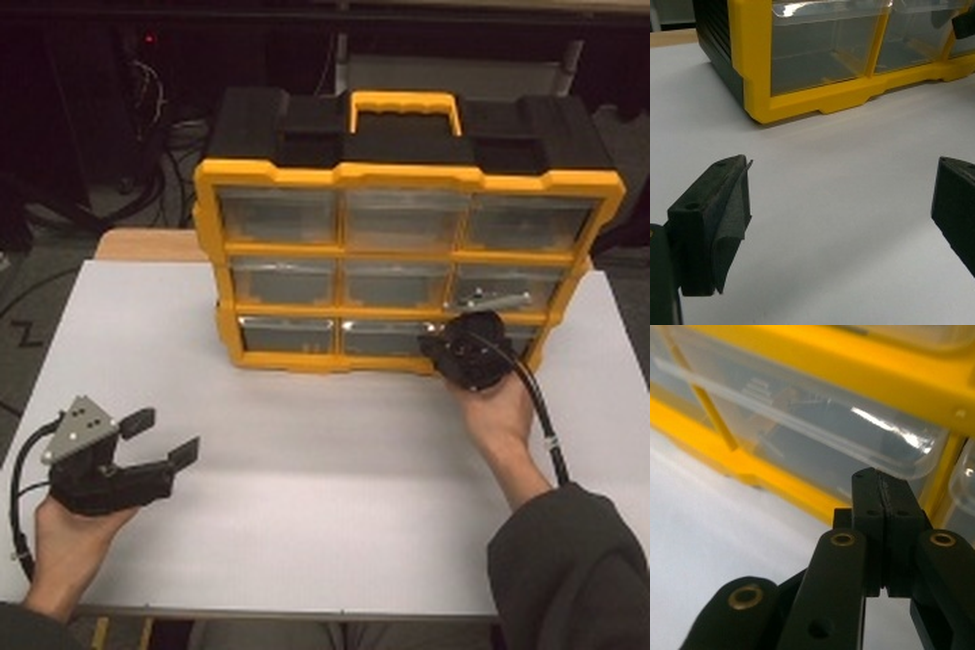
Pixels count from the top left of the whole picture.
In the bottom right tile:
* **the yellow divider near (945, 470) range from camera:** 77 mm
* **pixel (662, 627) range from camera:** 163 mm
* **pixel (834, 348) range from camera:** 72 mm
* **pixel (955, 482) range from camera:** 72 mm
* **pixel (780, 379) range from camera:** 97 mm
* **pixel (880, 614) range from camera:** 146 mm
